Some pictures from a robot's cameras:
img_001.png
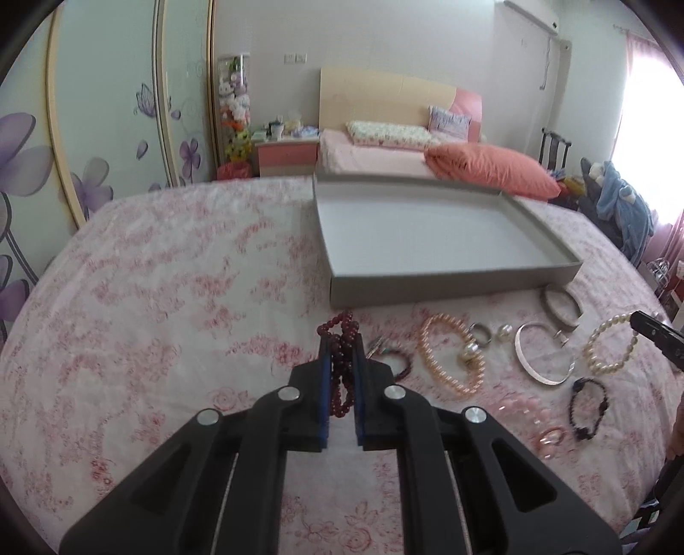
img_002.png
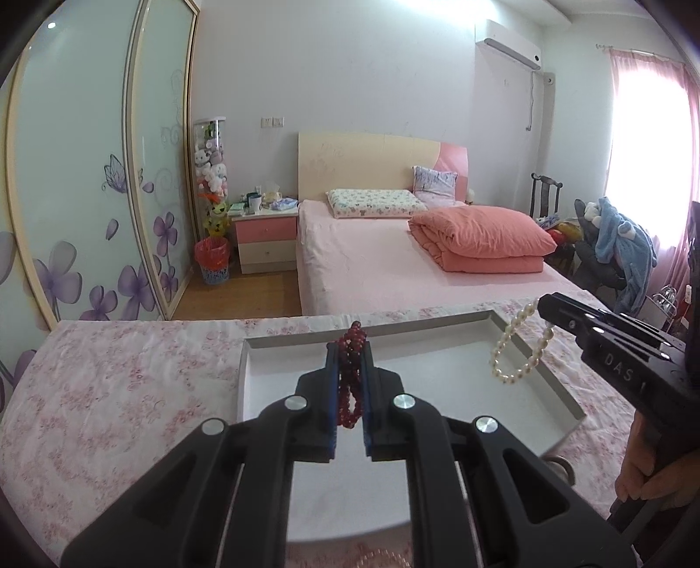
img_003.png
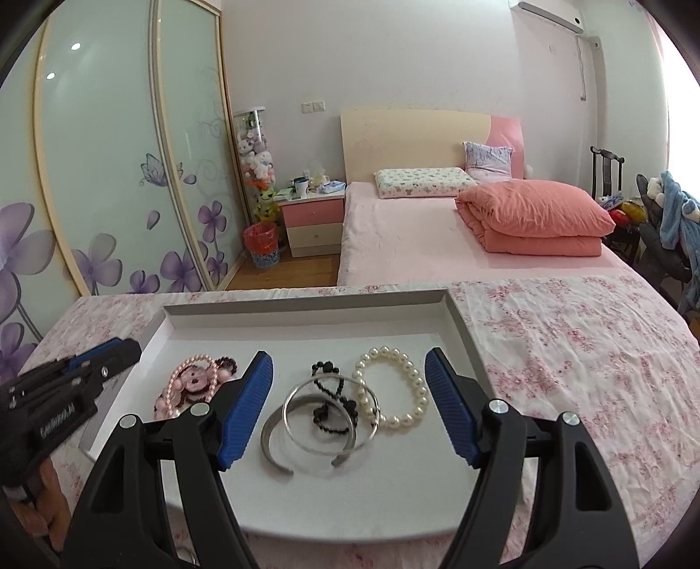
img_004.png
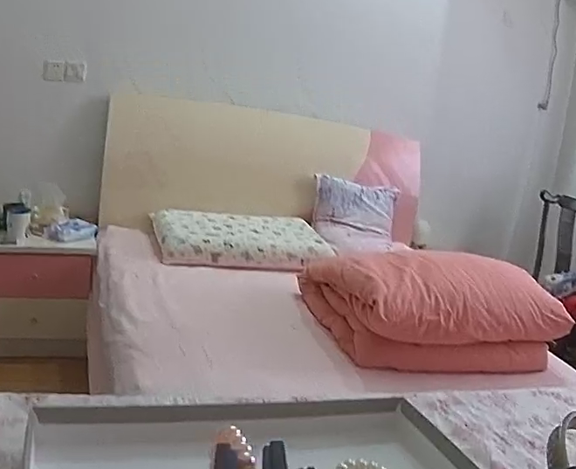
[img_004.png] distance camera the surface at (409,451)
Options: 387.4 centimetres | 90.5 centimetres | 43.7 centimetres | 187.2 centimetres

43.7 centimetres

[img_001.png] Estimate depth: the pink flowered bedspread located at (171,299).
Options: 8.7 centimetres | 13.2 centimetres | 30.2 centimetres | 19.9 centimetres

19.9 centimetres

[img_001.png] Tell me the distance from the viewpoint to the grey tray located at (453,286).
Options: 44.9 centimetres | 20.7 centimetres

20.7 centimetres

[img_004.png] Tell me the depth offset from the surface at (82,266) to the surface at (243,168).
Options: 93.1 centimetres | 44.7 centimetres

44.7 centimetres

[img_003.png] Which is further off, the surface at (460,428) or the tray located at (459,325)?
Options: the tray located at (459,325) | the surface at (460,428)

the tray located at (459,325)

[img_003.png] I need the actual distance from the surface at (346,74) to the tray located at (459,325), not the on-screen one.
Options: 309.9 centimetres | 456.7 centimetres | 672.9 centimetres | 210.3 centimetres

210.3 centimetres

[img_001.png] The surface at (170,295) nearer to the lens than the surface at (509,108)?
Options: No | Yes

Yes

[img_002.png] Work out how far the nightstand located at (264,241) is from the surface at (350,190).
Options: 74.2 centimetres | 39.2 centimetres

74.2 centimetres

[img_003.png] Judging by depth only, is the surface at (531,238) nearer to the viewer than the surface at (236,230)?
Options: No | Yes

Yes

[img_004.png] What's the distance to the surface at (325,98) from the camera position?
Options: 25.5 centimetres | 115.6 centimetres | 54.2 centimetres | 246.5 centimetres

246.5 centimetres

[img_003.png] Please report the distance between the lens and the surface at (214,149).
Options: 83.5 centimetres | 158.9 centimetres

158.9 centimetres

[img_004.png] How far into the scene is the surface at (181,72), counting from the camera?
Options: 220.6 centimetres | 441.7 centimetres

220.6 centimetres

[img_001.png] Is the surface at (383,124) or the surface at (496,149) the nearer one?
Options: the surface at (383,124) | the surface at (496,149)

the surface at (496,149)

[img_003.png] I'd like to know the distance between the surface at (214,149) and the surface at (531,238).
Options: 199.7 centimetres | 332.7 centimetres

199.7 centimetres

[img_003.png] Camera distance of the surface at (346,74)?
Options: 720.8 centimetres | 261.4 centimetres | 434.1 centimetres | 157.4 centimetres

157.4 centimetres

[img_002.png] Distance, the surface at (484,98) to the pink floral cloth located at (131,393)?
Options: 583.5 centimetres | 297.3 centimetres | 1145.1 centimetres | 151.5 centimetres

297.3 centimetres

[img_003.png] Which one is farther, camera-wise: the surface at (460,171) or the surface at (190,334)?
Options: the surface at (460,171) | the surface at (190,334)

the surface at (460,171)

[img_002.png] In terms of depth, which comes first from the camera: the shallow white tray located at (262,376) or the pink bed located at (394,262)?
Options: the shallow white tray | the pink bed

the shallow white tray

